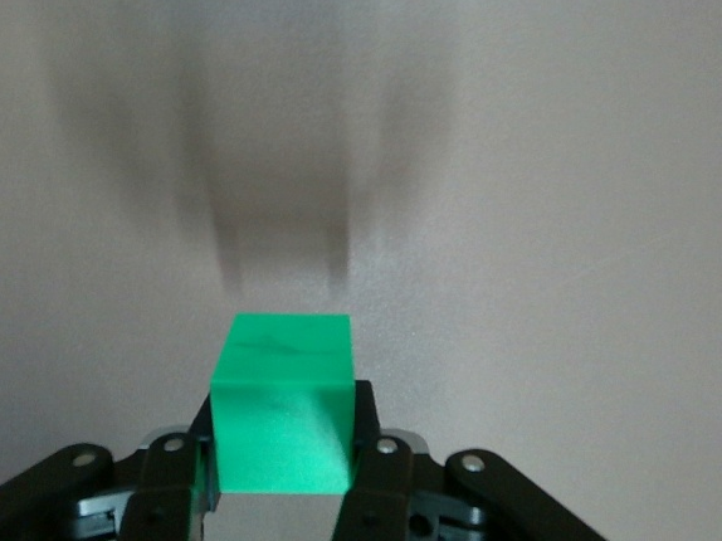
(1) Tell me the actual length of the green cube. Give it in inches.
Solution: 1.9 inches
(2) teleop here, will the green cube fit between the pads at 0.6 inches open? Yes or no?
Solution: no
